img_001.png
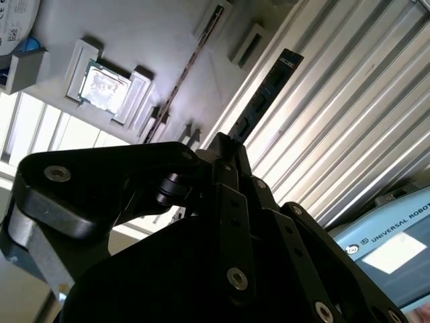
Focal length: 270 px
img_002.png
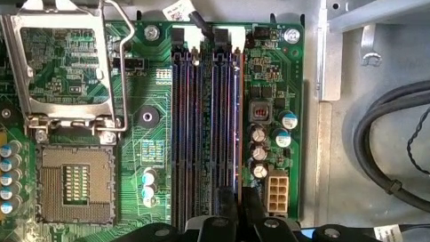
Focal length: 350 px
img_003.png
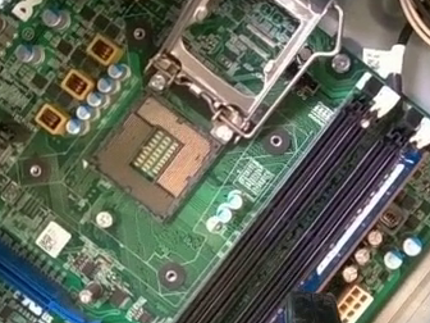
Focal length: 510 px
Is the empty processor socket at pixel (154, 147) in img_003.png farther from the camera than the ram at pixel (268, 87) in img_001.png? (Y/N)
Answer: Y.
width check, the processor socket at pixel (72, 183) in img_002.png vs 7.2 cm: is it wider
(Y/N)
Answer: N.
